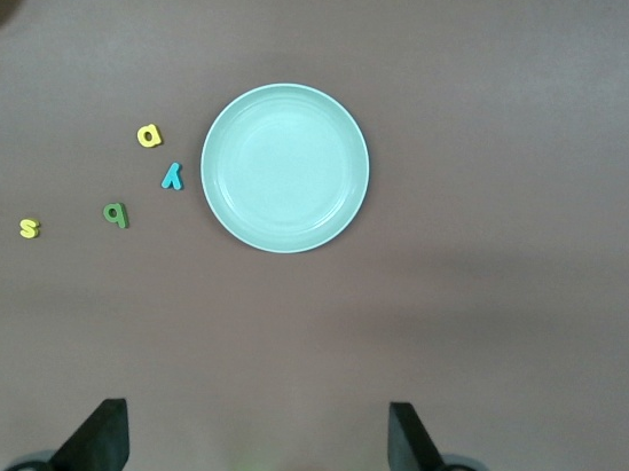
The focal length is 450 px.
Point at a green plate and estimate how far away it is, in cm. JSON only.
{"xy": [285, 169], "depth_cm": 54.5}
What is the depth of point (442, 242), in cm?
56.8
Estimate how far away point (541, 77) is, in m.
0.515
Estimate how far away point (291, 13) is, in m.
0.502
